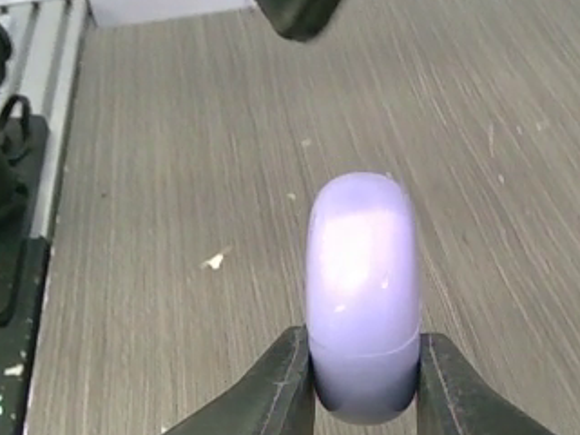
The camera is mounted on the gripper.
range to the surface at (57, 274): 17 inches.
range to the surface at (410, 236): 5 inches.
range to the surface at (506, 193): 17 inches.
range to the surface at (214, 42): 25 inches.
